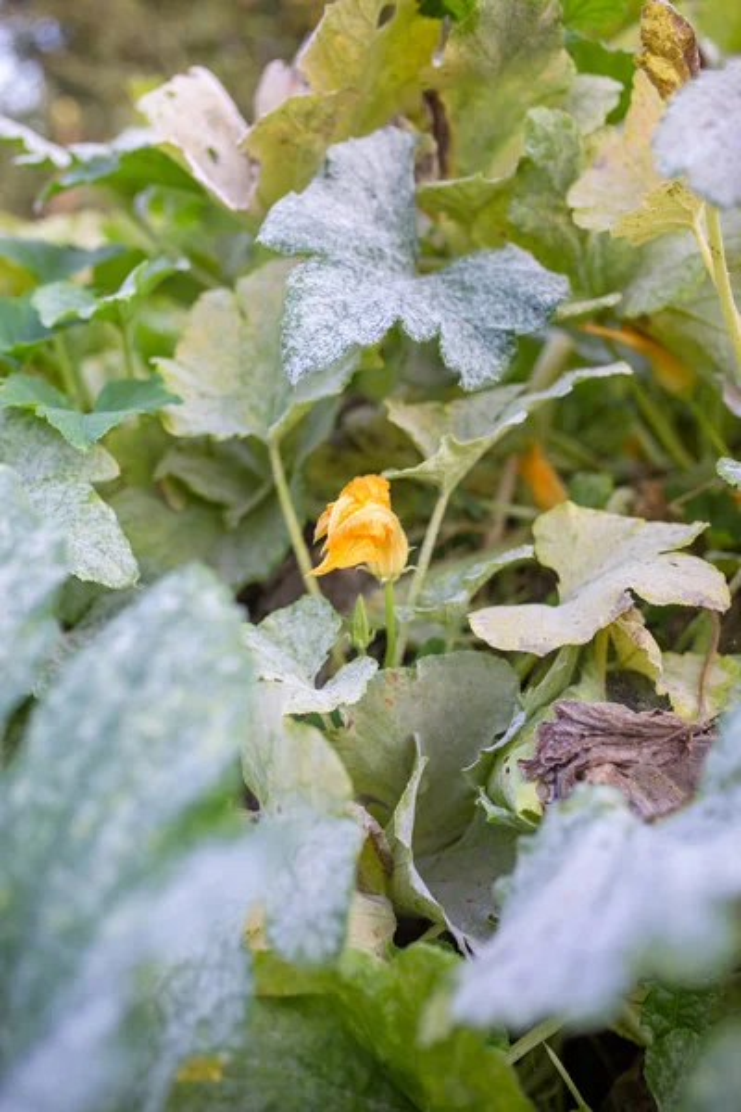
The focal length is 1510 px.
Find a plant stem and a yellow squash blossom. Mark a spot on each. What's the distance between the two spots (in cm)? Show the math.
Plant stem: at (421, 569), depth ≈ 118.2 cm
Yellow squash blossom: at (364, 530), depth ≈ 107.8 cm
Gap across the image ≈ 5.3 cm
Depth gap = 118.2 − 107.8 = 10.4 cm
Distance = √(gap across the image² + depth gap²) = √(5.3² + 10.4²) = 11.7 cm
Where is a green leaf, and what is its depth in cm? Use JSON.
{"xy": [389, 277], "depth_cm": 117.8}
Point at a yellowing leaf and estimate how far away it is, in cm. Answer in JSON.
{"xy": [602, 579], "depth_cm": 111.0}
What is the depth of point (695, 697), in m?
1.080
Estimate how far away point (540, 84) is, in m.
1.278
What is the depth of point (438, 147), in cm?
134.9
